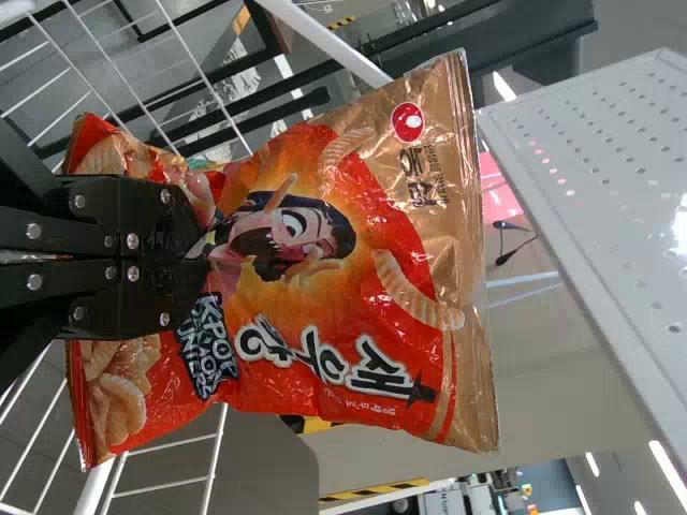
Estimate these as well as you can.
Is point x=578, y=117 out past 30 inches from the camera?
no

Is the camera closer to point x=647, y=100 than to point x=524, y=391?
yes

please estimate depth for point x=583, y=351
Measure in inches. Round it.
It's roughly 49 inches from the lens.

